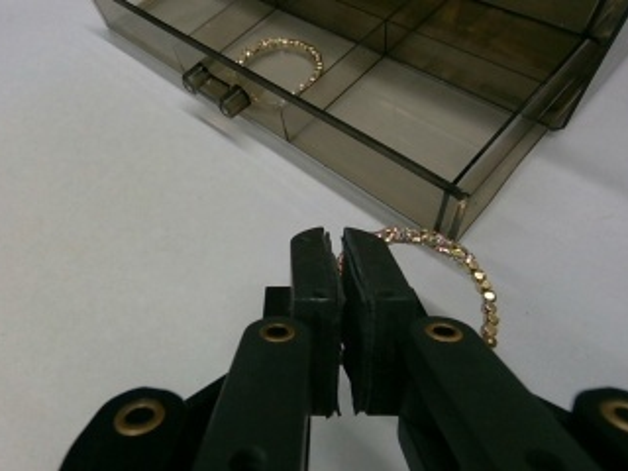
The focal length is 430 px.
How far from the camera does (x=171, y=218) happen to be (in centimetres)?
16.5

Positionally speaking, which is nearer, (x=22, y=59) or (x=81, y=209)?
(x=81, y=209)

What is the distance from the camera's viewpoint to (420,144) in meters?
0.172

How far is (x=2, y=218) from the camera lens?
0.174 meters

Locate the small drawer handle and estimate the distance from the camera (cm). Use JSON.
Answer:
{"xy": [216, 89], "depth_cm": 17.8}

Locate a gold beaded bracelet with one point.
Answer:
[458, 267]

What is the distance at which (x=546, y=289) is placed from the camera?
138 mm

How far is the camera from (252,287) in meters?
0.147

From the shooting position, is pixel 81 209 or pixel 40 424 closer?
pixel 40 424

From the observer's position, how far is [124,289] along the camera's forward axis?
0.495 ft

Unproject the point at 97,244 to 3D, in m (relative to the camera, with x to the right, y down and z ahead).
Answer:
(-0.085, 0.003, 0.162)

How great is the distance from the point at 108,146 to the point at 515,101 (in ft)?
0.571

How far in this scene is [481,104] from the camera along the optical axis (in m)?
0.181

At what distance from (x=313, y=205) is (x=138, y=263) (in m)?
0.069

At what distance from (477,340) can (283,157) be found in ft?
0.410

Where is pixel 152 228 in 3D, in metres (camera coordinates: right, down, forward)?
(-0.063, -0.003, 0.164)

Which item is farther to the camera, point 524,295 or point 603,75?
point 603,75

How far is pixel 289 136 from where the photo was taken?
17.5cm
